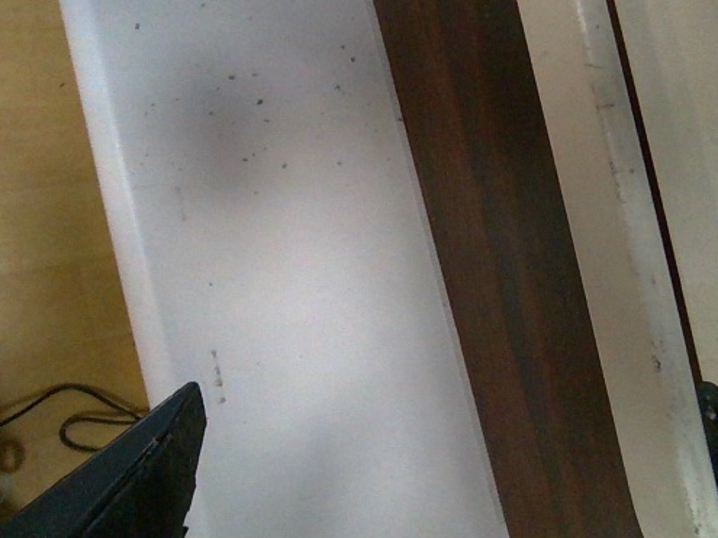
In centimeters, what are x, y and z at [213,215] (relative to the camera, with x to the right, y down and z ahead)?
(-5.6, -2.1, 22.6)

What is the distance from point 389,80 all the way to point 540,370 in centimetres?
14.1

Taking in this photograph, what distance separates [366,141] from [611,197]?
16.1cm

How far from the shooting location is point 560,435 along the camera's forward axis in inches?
7.53

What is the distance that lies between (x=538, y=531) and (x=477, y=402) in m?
0.06

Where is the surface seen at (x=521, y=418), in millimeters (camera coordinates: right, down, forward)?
(61, 56, 214)

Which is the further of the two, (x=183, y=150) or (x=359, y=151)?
(x=359, y=151)

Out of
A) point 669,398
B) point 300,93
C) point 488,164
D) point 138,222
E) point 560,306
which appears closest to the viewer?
point 669,398

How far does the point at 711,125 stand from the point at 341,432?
0.18m

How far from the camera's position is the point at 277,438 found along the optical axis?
22.6cm

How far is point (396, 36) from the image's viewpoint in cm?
24.4

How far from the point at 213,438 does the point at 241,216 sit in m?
0.09

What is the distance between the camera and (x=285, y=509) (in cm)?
22.4

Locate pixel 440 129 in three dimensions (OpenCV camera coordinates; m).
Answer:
(0.032, -0.055, 0.226)

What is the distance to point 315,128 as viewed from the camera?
24.2 cm

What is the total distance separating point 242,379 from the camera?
0.735 ft

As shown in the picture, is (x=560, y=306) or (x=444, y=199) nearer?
(x=560, y=306)

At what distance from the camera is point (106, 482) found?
0.08m

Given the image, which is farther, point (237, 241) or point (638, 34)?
point (237, 241)

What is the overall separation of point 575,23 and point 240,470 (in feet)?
0.62

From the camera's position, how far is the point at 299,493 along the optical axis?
0.743 ft

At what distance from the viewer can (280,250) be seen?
233 millimetres

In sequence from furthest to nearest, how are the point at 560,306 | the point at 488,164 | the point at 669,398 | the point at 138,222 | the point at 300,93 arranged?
the point at 300,93
the point at 138,222
the point at 488,164
the point at 560,306
the point at 669,398
